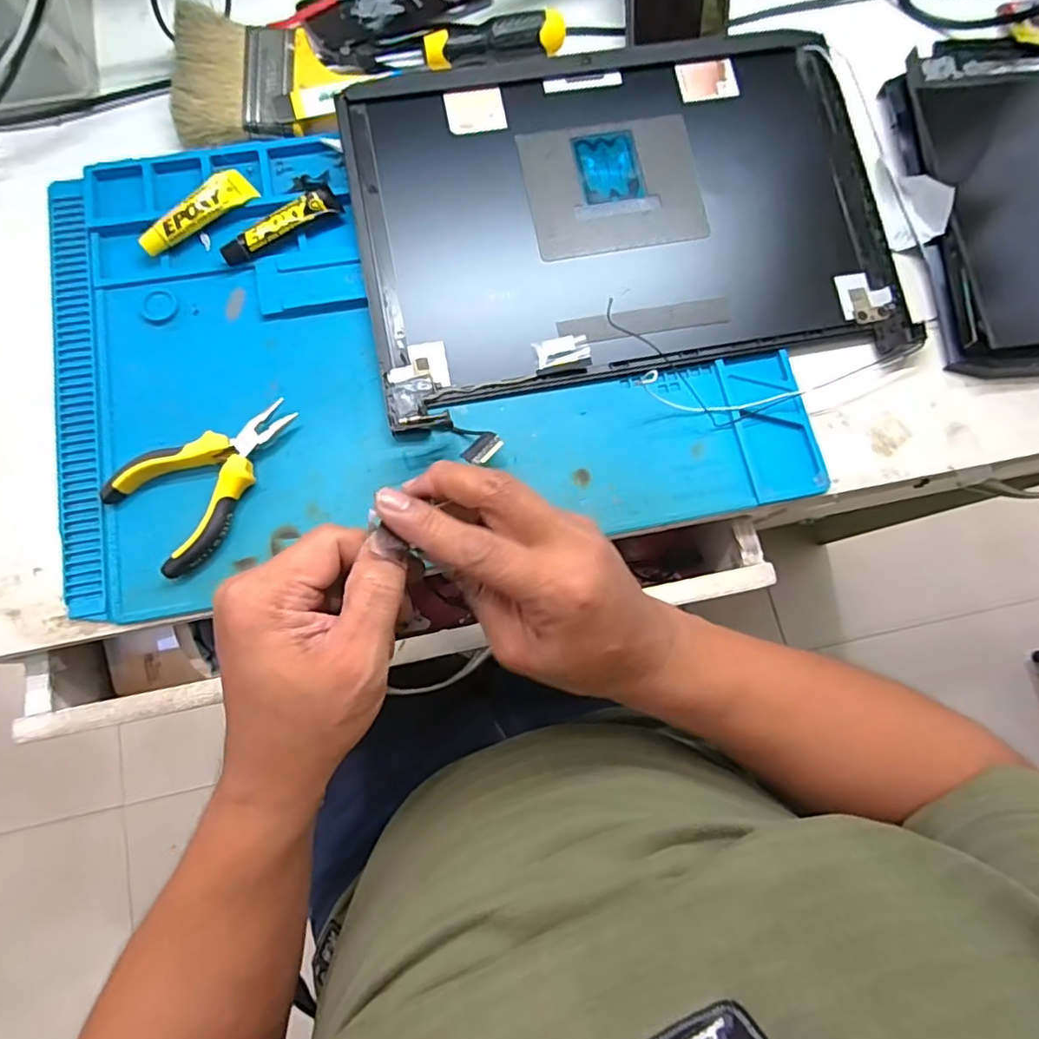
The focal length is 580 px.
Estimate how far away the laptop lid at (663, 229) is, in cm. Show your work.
Opposite edges: (361, 263), (872, 185)
True span parallel to the image plane ~ 35.7 cm
Span in pixels = sqrt((872 - 361)**2 + (263 - 185)**2) = 517 px
Distance from the camera = focal length * true span / span in pixels = 580 * 35.7 / 517 = 40.1 cm
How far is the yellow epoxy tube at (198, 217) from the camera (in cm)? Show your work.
Opposite edges: (138, 243), (247, 178)
True span parallel to the image plane ~ 8.6 cm
Span in pixels = sqrt((247 - 138)**2 + (243 - 178)**2) = 127 px
Distance from the camera = focal length * true span / span in pixels = 580 * 8.6 / 127 = 39.3 cm
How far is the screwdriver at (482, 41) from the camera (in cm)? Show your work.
Opposite edges: (374, 54), (567, 29)
True span parallel to the image plane ~ 14.5 cm
Span in pixels = sqrt((567 - 374)**2 + (54 - 29)**2) = 195 px
Distance from the camera = focal length * true span / span in pixels = 580 * 14.5 / 195 = 43.1 cm
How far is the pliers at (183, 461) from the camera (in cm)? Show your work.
Opposite edges: (282, 400), (165, 577)
True span parallel to the image plane ~ 13.0 cm
Span in pixels = sqrt((282 - 165)**2 + (577 - 400)**2) = 212 px
Distance from the camera = focal length * true span / span in pixels = 580 * 13.0 / 212 = 35.6 cm
